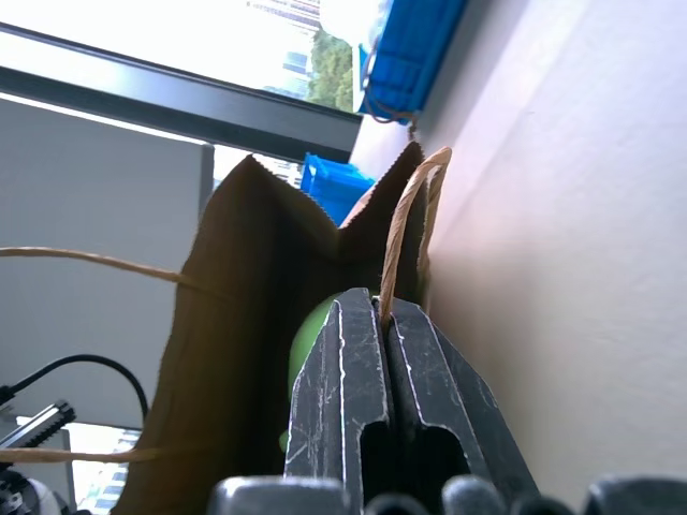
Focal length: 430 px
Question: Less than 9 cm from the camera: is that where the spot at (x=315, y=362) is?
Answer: Yes

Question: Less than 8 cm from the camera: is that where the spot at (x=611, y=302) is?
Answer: No

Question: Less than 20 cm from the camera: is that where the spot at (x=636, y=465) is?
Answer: Yes

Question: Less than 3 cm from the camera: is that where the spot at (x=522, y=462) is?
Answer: No

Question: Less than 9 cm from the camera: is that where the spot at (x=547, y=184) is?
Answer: No

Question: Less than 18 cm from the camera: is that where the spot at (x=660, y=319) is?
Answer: Yes

